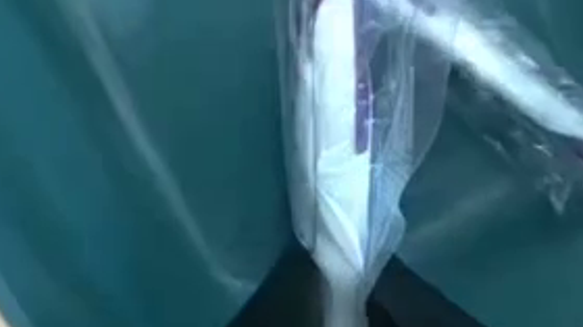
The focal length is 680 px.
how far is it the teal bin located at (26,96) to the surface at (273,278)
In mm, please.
69 mm
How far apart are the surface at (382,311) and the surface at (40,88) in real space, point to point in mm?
94 mm
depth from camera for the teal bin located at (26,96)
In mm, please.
131 mm
